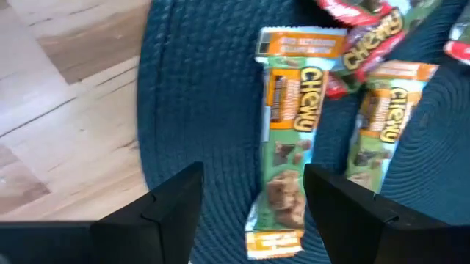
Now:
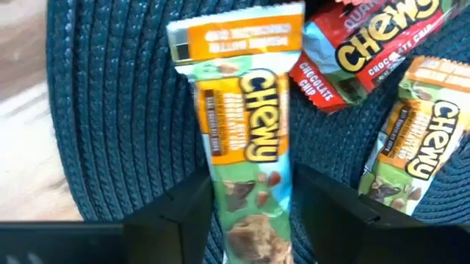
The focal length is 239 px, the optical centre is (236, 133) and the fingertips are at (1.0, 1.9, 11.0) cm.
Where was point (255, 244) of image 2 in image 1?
[284, 195]
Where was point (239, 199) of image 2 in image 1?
[282, 157]
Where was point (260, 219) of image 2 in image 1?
[293, 174]
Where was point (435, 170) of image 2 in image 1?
[398, 136]
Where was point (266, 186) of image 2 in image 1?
[301, 149]
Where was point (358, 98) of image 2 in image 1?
[354, 88]
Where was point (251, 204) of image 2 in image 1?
[289, 162]
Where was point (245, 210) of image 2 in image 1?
[284, 166]
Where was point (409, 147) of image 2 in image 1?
[379, 122]
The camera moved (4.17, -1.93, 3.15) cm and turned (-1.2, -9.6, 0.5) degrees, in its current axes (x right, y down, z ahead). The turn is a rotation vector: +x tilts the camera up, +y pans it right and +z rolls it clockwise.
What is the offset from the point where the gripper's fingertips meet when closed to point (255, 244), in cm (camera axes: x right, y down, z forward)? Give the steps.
Match in image 1: (284, 195)
Lens distortion: small
Corrected for the turn = (284, 195) rotated by (1.2, 9.6, -0.5) degrees = (328, 192)
Parallax in x = 328 - 255 = 73 px
Pixels from centre = 328 - 236 = 92 px
Depth = (focal length * move right - pixels from centre * move ahead) / parallax = (239 * 4.17 - 92 * 3.15) / 73 = (996.63 - 289.8) / 73 = 706.83 / 73 = 9.7 cm
Right of the camera = (x - centre x) * depth / focal length = (255 - 236) * 9.7 / 239 = 0.8 cm
Down from the camera = (y - centre y) * depth / focal length = (244 - 133) * 9.7 / 239 = 4.5 cm
Offset = (right, down, depth) - fingertips = (0.8, 4.5, 9.7) - (1.0, 1.9, 11.0) = (-0.2, 2.6, -1.3) cm
Between the fingers? no
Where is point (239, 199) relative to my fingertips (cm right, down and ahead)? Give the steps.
Match in image 1: (282, 157)
Lens distortion: small
Corrected for the turn = (282, 157) rotated by (1.2, 9.6, -0.5) degrees = (325, 152)
Parallax in x = 325 - 239 = 86 px
Pixels from centre = 325 - 236 = 89 px
Depth = (focal length * move right - pixels from centre * move ahead) / parallax = (239 * 4.17 - 89 * 3.15) / 86 = (996.63 - 280.35) / 86 = 716.28 / 86 = 8.3 cm
Right of the camera = (x - centre x) * depth / focal length = (239 - 236) * 8.3 / 239 = 0.1 cm
Down from the camera = (y - centre y) * depth / focal length = (199 - 133) * 8.3 / 239 = 2.3 cm
Offset = (right, down, depth) - fingertips = (0.1, 2.3, 8.3) - (1.0, 1.9, 11.0) = (-0.9, 0.4, -2.7) cm
Between the fingers? maybe
